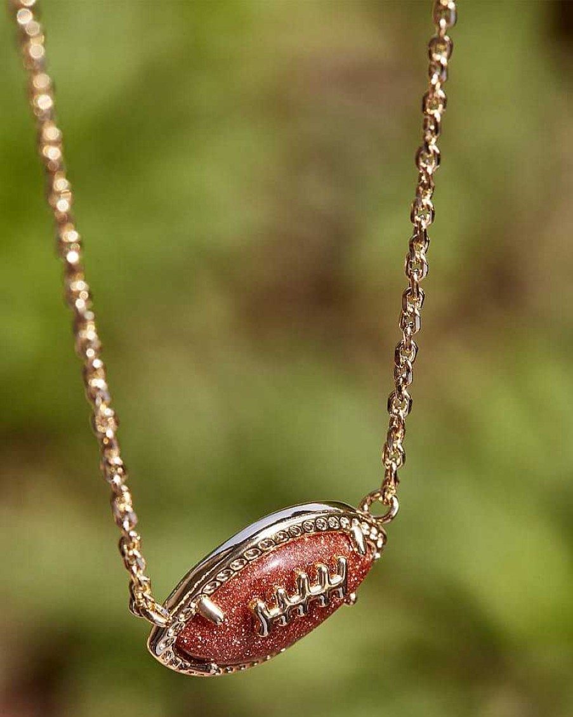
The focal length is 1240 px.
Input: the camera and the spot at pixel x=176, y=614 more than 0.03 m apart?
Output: Yes
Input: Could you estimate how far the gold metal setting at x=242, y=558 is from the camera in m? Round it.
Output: The depth is 0.07 m.
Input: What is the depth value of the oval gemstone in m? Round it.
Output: That's 0.07 m.
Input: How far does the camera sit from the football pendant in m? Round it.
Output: Approximately 0.07 m.
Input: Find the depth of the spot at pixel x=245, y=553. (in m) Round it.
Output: About 0.07 m from the camera.
